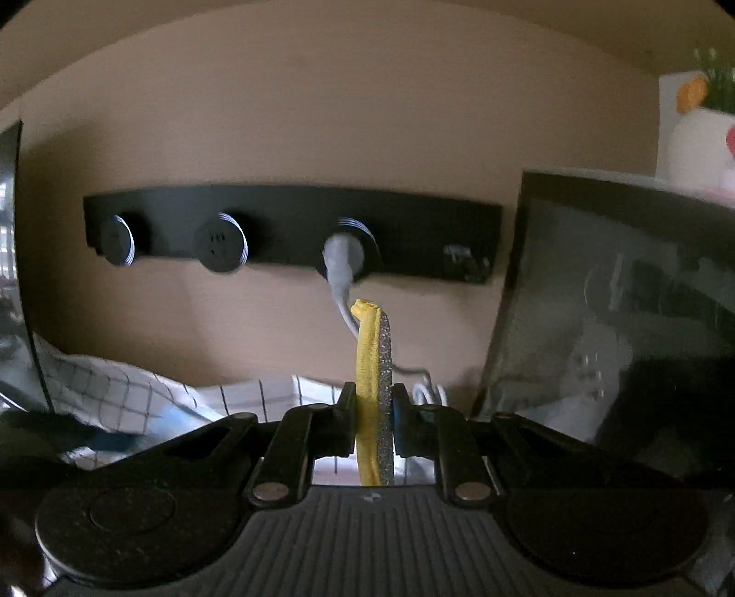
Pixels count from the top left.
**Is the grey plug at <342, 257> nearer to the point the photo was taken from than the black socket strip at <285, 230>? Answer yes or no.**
yes

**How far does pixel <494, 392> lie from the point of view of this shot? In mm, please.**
259

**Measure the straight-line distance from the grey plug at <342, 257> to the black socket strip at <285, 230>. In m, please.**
0.078

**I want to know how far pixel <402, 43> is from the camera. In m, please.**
0.232

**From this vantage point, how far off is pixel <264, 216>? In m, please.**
0.297

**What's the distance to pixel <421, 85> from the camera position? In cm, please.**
24.7

